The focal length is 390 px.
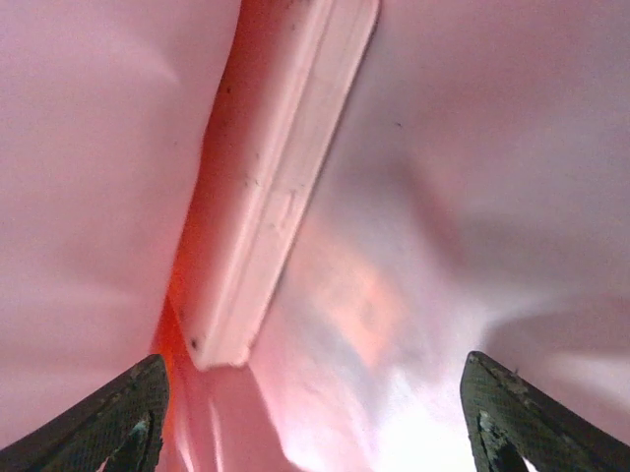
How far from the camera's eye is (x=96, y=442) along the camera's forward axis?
6.7 cm

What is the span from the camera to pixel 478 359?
8.3 cm

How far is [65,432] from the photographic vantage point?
6.2 centimetres

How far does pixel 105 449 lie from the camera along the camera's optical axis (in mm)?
70

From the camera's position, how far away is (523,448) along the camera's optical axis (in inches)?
2.71

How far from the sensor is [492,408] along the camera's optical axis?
0.254 ft

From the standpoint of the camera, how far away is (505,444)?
8.0cm

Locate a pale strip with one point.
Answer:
[271, 187]

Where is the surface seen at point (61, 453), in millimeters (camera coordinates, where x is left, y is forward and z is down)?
(40, 59, 34)

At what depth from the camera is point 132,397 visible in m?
0.077
